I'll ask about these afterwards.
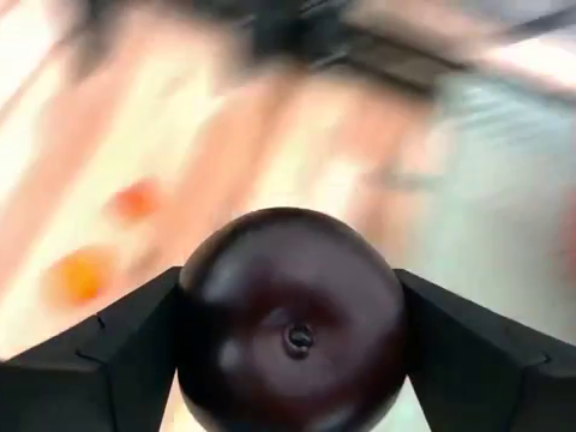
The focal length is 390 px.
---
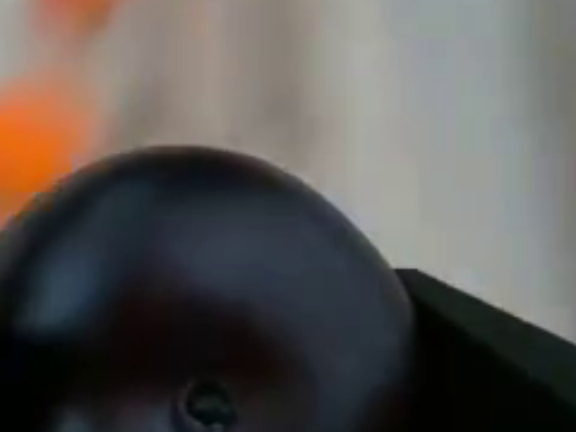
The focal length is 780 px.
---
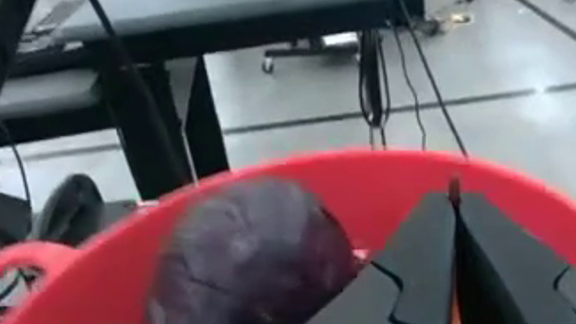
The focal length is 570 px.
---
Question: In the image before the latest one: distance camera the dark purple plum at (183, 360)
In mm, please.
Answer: Approx. 80 millimetres.

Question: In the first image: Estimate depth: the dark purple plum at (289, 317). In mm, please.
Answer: Approx. 79 millimetres.

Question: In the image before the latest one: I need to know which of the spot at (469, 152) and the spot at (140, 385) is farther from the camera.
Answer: The spot at (469, 152).

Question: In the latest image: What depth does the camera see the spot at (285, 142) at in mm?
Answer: Approx. 2326 millimetres.

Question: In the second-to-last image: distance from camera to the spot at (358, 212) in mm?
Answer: Approx. 289 millimetres.

